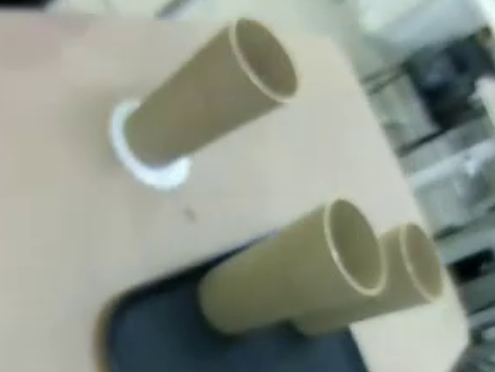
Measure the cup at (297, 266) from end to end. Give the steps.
Physical size ≈ 16.9 cm
Edges: (200, 299), (377, 241)
Size in the image = sqrt((377 - 200)^2 + (299 - 241)^2) = 186 px
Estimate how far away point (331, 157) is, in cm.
88.4
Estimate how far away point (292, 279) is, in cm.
50.3
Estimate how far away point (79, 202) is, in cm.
51.4
